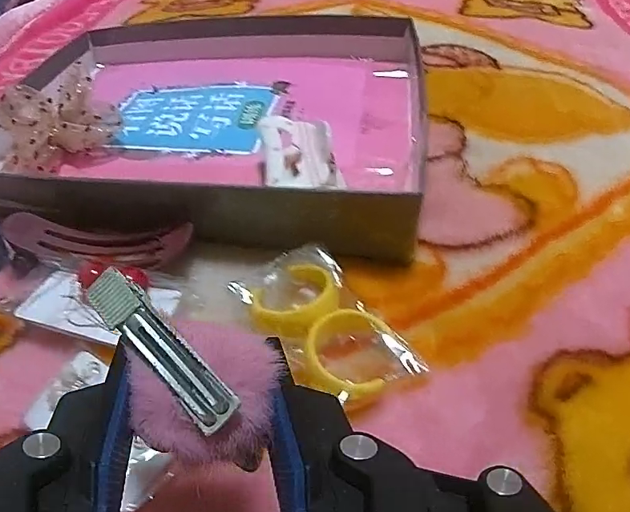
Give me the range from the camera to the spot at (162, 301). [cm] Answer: Looks like 20.9 cm.
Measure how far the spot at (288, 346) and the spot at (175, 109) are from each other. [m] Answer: Around 0.217 m.
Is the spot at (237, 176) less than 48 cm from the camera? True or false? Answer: true
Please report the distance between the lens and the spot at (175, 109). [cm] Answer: Roughly 33.3 cm.
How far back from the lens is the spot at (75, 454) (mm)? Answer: The camera is 72 mm from the spot at (75, 454).
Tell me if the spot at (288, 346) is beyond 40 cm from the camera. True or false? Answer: false
